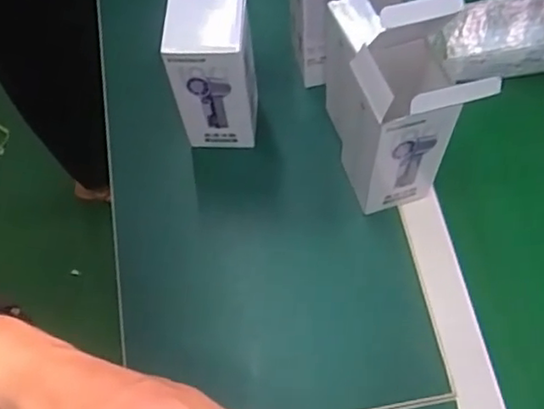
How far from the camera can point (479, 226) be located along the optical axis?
75.0cm

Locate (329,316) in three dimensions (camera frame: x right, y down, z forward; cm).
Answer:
(6.9, 13.4, 76.5)

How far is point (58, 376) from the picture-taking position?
0.263 m

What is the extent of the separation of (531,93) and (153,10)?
1.682ft

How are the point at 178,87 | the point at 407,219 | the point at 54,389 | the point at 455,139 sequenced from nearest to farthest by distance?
the point at 54,389 < the point at 178,87 < the point at 407,219 < the point at 455,139

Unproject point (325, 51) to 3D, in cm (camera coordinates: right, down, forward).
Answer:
(5.8, -16.7, 70.2)

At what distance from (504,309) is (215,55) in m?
0.466

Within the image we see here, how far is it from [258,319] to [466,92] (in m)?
0.435

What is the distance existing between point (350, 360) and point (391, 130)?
1.055 ft

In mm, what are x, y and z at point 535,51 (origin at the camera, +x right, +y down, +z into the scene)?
(294, -170, 712)

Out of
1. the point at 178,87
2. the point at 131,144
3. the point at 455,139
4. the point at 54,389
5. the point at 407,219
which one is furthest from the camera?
the point at 131,144

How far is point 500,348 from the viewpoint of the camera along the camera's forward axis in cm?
78.5

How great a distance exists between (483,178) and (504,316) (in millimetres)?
177

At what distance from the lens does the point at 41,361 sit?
0.882ft

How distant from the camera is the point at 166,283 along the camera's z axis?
85.3cm

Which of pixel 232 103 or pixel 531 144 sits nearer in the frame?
pixel 232 103

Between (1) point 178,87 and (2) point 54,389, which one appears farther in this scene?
(1) point 178,87

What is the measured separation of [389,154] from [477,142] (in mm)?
229

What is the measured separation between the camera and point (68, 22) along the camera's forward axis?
91.8cm

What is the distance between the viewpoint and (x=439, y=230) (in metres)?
0.674

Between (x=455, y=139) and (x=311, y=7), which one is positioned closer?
(x=311, y=7)

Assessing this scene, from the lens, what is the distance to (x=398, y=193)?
64.9 centimetres

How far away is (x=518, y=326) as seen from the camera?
77.2cm
